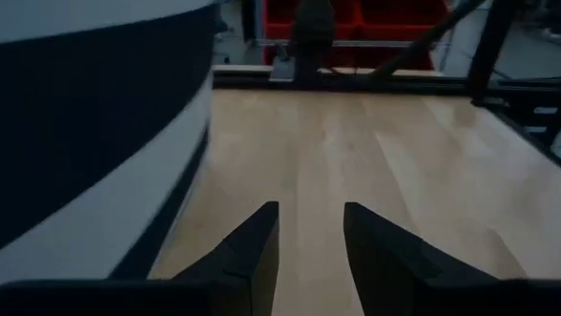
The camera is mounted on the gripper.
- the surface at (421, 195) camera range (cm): 38.1
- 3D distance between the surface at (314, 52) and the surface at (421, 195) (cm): 39.3
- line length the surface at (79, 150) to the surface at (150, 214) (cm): 9.6
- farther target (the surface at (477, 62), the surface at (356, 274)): surface at (477, 62)
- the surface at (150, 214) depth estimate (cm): 22.5
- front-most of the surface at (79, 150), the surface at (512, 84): surface at (79, 150)
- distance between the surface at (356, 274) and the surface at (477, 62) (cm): 69.5
